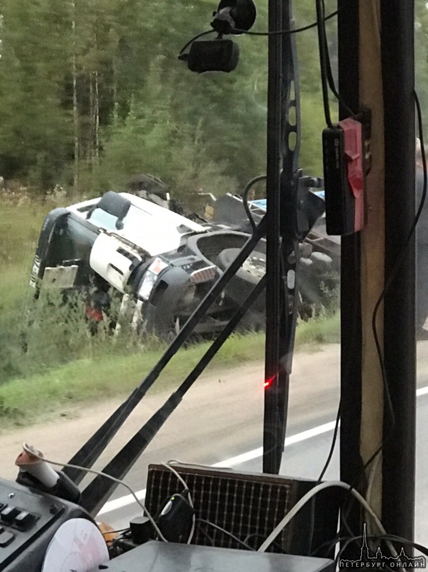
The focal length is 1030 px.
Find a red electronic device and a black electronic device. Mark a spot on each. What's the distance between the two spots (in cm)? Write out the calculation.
Red electronic device: pixel (344, 177), depth ≈ 136.1 cm
Black electronic device: pixel (248, 507), depth ≈ 143.6 cm
Offset across the image ≈ 46.9 cm
Depth offset = 143.6 − 136.1 = 7.5 cm
Distance = √(offset across the image² + depth offset²) = √(46.9² + 7.5²) = 47.5 cm
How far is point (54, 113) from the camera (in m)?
1.658
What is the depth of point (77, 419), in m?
1.661
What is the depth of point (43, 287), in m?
1.658
